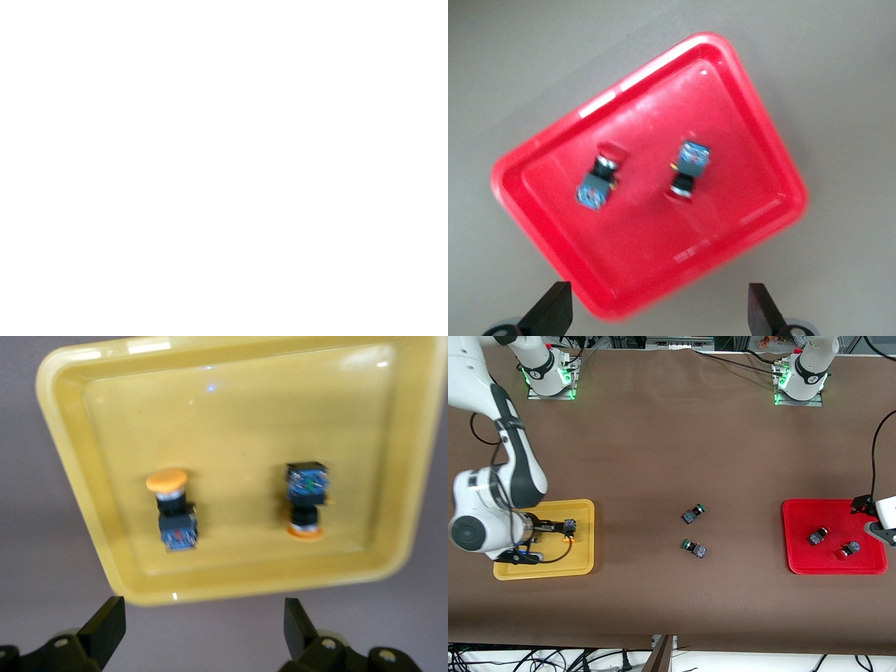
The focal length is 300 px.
The depth of pixel [848, 47] is 36.7 centimeters.
The straight-line distance between the tray at pixel [663, 242] and pixel [848, 47] is 34.7 centimeters.
The distance separating pixel [531, 163] and pixel [483, 305] is roughly 22.7 centimeters.
Pixel [451, 274] and pixel [884, 238] sit about 61.6 centimeters from each other.
